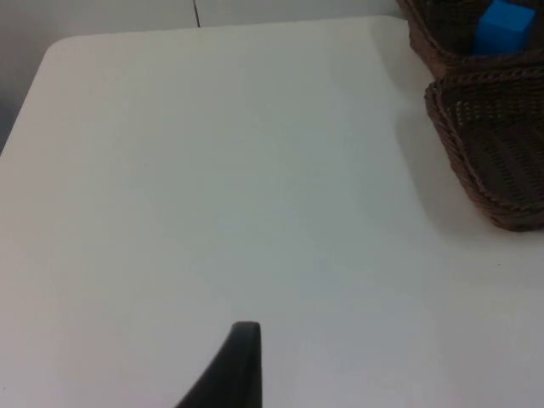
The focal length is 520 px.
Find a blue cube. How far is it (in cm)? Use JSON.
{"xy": [506, 27], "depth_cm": 58.9}
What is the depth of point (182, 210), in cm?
53.0
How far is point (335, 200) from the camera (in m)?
0.528
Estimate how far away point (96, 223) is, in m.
0.523
